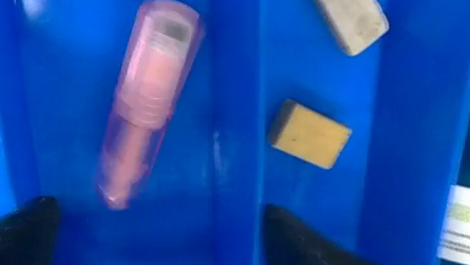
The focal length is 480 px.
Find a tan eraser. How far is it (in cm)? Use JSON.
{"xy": [302, 134], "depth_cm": 21.7}
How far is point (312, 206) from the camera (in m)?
0.246
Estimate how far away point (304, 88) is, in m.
0.222
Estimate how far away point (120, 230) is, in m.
0.230
